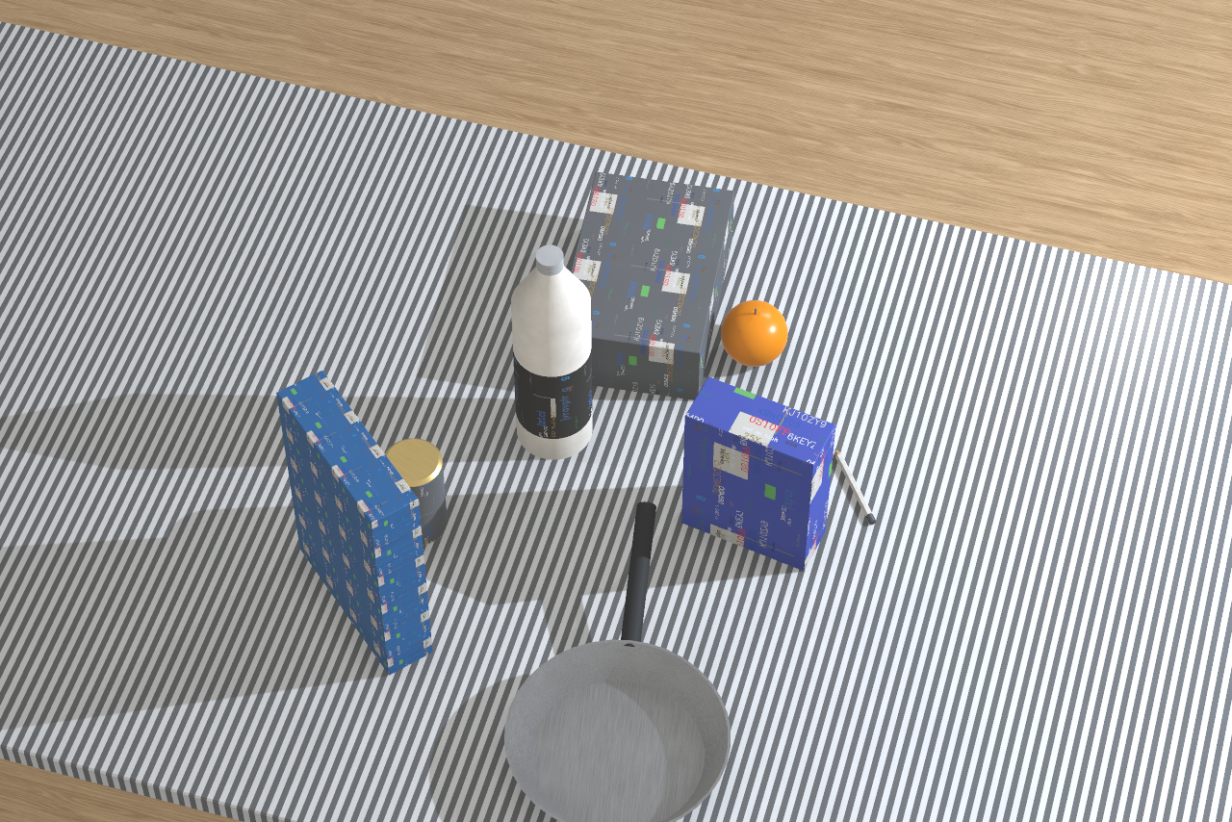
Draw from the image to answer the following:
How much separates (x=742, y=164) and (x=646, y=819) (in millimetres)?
1614

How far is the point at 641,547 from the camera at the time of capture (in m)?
3.237

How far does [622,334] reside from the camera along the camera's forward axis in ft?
11.109

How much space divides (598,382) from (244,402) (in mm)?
413

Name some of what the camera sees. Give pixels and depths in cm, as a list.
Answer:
- pencil (855, 488): 335.6 cm
- box (356, 522): 303.5 cm

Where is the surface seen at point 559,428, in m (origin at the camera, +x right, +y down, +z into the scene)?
(-0.064, 0.020, 3.344)

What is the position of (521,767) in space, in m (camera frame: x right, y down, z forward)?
(-0.100, 0.377, 3.113)

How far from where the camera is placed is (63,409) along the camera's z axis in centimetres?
343.5

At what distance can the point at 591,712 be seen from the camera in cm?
318.0

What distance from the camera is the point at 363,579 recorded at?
122.85 inches

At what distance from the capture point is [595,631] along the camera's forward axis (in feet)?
10.655

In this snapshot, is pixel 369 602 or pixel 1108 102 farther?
pixel 1108 102

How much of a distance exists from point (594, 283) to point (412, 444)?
0.327 metres

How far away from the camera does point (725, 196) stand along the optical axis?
11.527ft

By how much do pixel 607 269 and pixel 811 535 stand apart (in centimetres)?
42.0

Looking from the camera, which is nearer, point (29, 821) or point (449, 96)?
point (29, 821)

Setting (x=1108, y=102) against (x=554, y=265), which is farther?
(x=1108, y=102)

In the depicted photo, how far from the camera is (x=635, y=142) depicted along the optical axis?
177.79 inches
